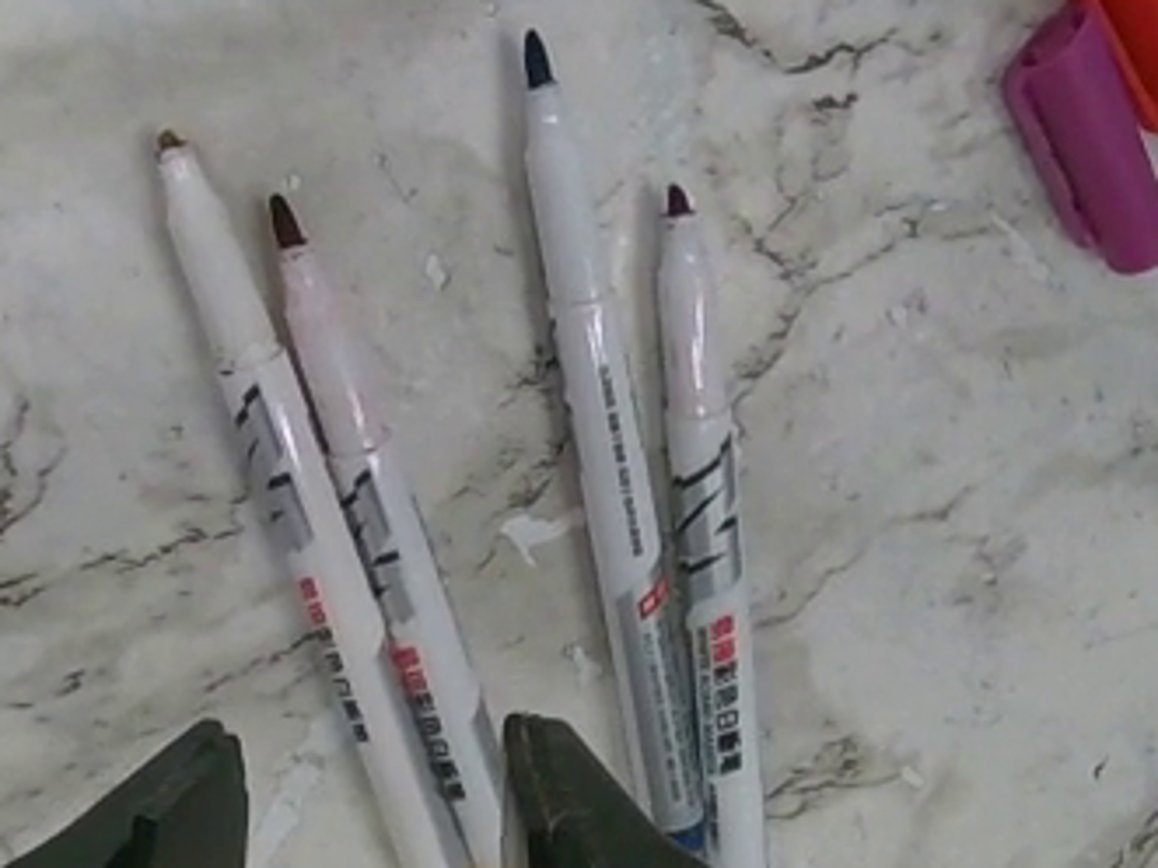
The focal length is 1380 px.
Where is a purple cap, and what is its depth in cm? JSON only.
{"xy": [1065, 85], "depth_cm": 19.6}
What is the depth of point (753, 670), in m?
0.23
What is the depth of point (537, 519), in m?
0.21
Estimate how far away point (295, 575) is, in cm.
20.3
